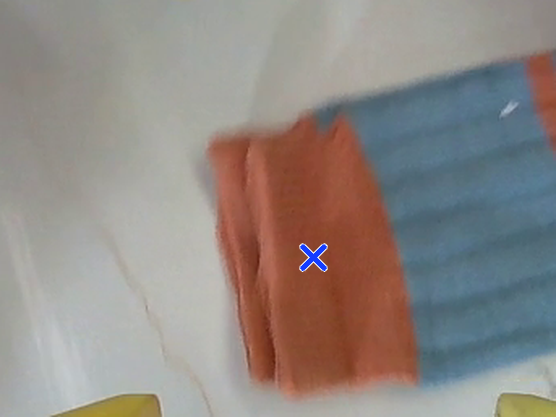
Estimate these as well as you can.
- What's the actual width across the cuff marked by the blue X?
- Probably around 2.0in.
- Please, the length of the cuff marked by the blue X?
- 3.1in end to end.
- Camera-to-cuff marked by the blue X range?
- Somewhere near 7.2in.
